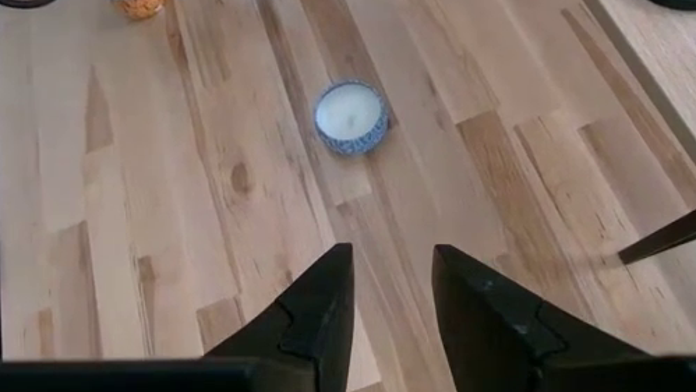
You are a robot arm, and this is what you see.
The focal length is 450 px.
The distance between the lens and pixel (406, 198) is 38.4cm.
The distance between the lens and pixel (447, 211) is 37.5cm.
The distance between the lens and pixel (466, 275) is 8.5cm.
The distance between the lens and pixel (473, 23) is 42.3cm.
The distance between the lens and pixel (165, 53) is 48.2cm.
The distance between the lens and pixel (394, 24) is 44.0cm.
